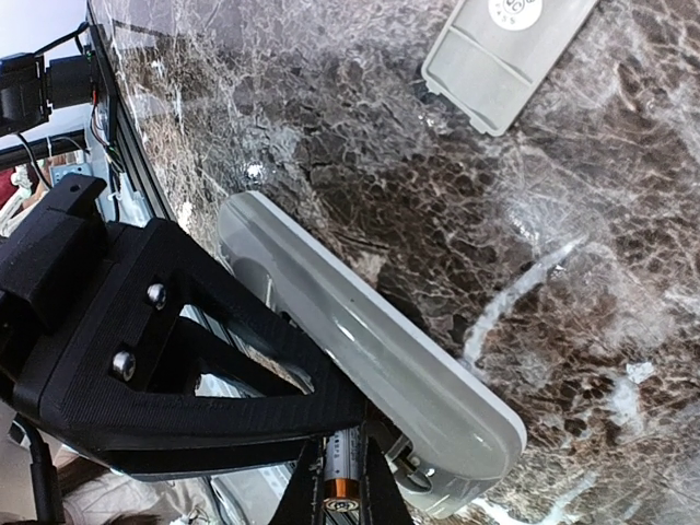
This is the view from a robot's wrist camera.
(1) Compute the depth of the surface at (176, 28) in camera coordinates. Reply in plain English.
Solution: In camera coordinates, the surface at (176, 28) has a depth of 17 cm.
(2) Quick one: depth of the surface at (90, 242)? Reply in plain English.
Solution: The distance between the camera and the surface at (90, 242) comes out to 8 cm.
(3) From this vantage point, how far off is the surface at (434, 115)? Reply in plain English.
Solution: Looking through the camera, the surface at (434, 115) is about 8 cm away.
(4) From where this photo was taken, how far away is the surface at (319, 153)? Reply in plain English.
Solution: Looking through the camera, the surface at (319, 153) is about 11 cm away.
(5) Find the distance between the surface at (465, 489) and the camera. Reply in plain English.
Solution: The depth at the surface at (465, 489) is 9 cm.
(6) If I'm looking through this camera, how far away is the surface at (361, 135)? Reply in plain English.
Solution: From the viewpoint of this photo, the surface at (361, 135) is 10 cm away.
